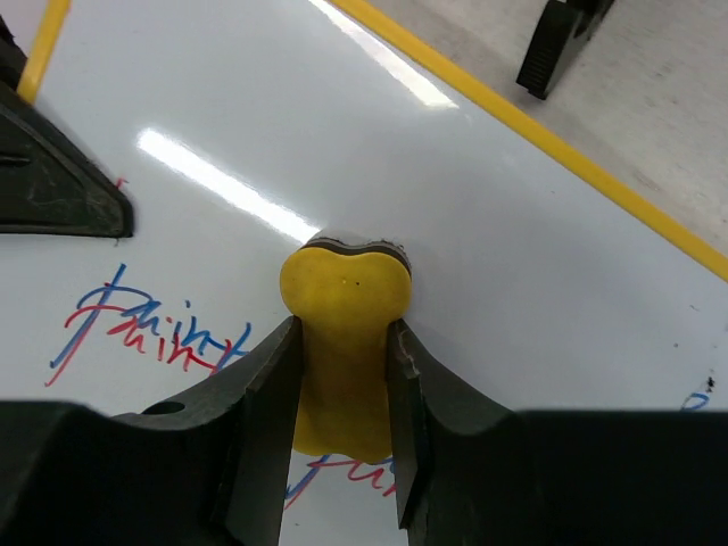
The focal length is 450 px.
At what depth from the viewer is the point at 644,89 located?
17.6cm

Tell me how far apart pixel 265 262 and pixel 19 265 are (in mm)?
93

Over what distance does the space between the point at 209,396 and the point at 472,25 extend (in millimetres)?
204

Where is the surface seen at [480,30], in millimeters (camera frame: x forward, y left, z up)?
(205, -54, 116)

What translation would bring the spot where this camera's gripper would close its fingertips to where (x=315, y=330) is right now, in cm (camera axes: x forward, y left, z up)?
(-1.3, 0.9, 0.1)

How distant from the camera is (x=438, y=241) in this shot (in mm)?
144

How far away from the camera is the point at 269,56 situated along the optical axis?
13.2 centimetres

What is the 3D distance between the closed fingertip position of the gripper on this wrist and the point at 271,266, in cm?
3.3

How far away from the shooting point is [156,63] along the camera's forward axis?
13.5cm

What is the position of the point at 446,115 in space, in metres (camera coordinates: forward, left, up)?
(0.130, -0.024, 0.048)

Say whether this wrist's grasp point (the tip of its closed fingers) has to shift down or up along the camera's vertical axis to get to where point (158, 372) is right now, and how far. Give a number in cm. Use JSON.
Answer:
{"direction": "down", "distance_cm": 1.9}

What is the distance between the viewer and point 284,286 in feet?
0.441

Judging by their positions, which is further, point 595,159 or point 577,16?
point 595,159

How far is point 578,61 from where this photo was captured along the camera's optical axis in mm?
187

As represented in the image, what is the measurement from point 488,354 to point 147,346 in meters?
0.127

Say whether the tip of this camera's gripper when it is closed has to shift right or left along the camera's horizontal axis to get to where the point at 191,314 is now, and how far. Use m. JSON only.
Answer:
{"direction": "left", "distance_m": 0.057}

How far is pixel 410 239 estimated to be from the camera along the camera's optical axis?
0.145 metres

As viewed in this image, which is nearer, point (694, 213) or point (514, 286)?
point (514, 286)

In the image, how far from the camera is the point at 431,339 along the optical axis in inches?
6.11

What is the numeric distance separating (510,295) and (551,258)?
1.7 centimetres

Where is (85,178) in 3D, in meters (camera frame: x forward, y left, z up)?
(0.144, 0.091, 0.033)

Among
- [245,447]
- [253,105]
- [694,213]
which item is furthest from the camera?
[694,213]

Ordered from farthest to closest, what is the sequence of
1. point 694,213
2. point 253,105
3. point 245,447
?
point 694,213 > point 253,105 > point 245,447

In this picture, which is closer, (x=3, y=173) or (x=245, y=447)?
(x=245, y=447)

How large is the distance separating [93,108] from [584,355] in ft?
0.624

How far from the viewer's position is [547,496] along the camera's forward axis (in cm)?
3.1

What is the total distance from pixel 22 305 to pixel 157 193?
74 millimetres
